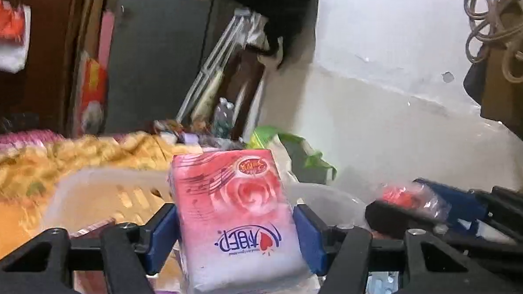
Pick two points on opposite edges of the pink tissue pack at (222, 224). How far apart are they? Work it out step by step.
Physical size ≈ 4.7 cm
Opposite edges: (180, 232), (291, 212)
Size in pixels = √((291 − 180)² + (232 − 212)²) = 113 px
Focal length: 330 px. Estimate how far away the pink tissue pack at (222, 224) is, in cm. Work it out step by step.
Distance from the camera = focal length × physical size / size in pixels = 330 × 4.7 / 113 = 13.7 cm
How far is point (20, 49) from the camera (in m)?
1.78
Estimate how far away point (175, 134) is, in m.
1.59
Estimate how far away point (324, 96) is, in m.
1.16
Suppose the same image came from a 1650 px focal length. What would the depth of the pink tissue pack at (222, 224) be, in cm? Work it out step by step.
Distance from the camera = focal length × physical size / size in pixels = 1650 × 4.7 / 113 = 68.6 cm
